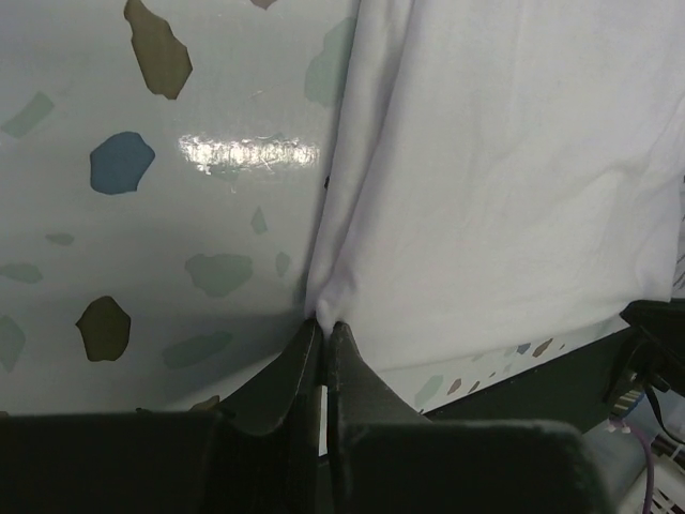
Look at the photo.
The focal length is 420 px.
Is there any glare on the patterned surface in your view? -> Yes, there is a bright patch of reflected light on the left part of the surface.
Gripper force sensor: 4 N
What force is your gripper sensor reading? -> The gripper force sensor reads 4 N.
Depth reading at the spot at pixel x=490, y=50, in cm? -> 13.1
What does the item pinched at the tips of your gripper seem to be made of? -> Thin, soft fabric
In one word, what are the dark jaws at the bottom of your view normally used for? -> Gripping
